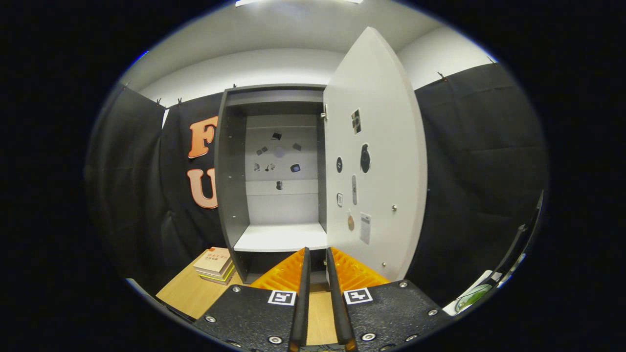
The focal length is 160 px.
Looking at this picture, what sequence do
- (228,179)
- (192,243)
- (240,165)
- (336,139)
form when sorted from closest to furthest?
(336,139) → (228,179) → (240,165) → (192,243)

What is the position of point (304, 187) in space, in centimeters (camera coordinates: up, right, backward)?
(-2.9, -6.0, -73.2)

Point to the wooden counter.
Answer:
(183, 290)

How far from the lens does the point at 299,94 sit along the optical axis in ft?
1.477

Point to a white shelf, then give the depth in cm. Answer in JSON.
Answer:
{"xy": [281, 237], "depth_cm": 54.6}

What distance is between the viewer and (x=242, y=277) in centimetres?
43.3

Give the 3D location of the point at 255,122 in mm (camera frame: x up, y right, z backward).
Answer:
(331, -301, -689)

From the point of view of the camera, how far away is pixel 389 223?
18.7cm

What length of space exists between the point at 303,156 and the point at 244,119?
1.141 feet

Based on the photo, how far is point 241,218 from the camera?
0.580 meters

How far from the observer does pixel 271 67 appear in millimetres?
925

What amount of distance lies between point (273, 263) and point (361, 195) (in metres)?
0.573

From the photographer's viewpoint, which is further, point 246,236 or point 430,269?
point 430,269

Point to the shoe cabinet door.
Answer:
[376, 161]

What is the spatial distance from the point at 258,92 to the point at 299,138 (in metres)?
0.341

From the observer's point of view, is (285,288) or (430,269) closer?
(285,288)

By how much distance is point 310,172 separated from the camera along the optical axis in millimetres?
738

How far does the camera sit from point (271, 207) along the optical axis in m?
0.708

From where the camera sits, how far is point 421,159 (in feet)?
0.456

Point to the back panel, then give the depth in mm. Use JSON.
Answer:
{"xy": [279, 161], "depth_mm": 715}

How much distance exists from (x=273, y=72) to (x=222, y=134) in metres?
0.964
